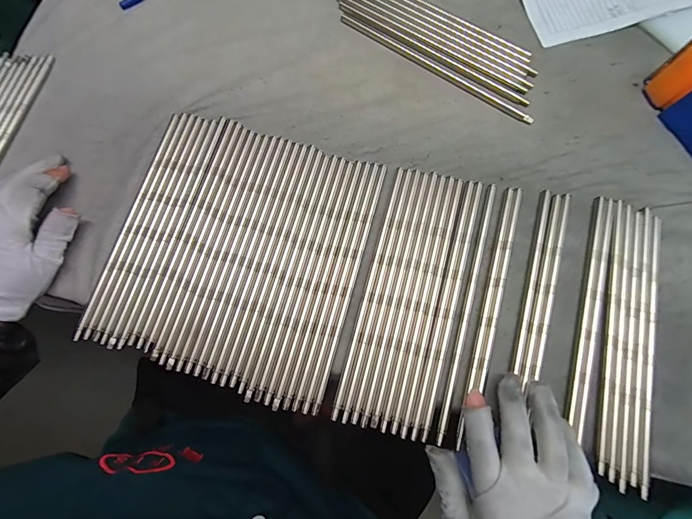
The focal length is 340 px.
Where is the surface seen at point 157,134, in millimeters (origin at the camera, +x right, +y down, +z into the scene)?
(-190, -125, 342)

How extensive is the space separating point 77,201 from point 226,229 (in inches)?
6.04

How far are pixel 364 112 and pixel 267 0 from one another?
0.594 feet

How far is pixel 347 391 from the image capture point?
0.899ft

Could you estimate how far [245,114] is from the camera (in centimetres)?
34.7

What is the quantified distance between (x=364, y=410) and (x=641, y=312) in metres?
0.244

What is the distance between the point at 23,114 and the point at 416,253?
43.2 centimetres

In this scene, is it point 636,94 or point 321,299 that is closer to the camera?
point 321,299

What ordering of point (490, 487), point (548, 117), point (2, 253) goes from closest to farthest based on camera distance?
point (490, 487) < point (2, 253) < point (548, 117)

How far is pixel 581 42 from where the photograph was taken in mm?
356

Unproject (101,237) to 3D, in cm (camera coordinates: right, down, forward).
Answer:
(-22.7, -2.0, 31.5)

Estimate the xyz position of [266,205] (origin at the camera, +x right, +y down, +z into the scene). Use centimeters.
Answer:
(-7.4, -5.0, 31.5)

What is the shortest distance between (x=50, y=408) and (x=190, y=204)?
551 mm

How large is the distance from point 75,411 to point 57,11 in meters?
0.625

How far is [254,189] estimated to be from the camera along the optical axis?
0.321 m

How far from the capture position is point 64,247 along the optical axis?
11.83 inches

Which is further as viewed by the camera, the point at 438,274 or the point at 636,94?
the point at 636,94

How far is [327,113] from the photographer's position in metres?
0.340

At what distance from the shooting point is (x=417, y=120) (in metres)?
0.338

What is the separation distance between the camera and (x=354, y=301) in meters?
0.296

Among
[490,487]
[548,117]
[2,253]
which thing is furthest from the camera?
[548,117]

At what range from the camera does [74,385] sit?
60.9 cm

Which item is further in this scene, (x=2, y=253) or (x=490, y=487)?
(x=2, y=253)
